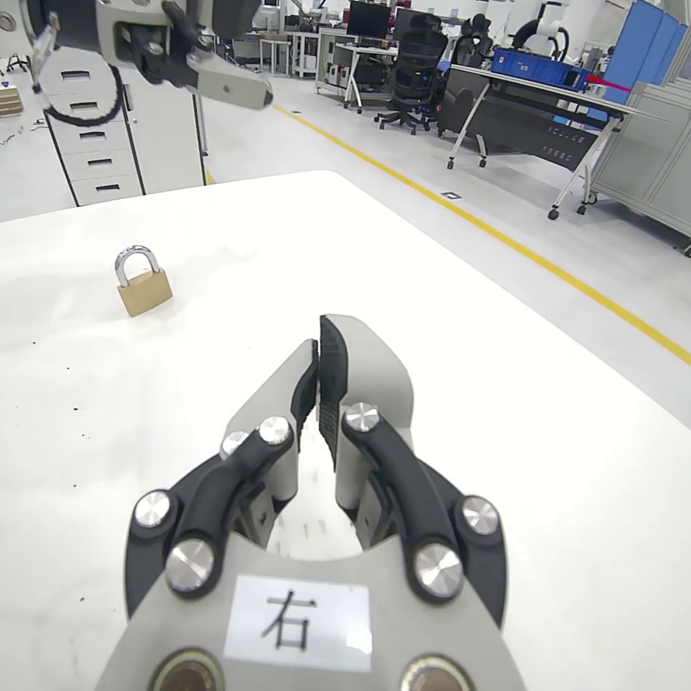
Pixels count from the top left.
Suppose the white tag at x=283, y=622 was accidentally set down in the brass padlock's spot. To return it, should it go left or right in this view? Right.
Which way would you flick the brass padlock, right or left from the camera's view, to widen its gap to the white tag at x=283, y=622? Left.
If a flash went off at the camera, which object would its light reach first, the white tag at x=283, y=622 or the brass padlock? The white tag.
Does reaching the brass padlock with the camera take a longer move than reaching the white tag at x=283, y=622? Yes.
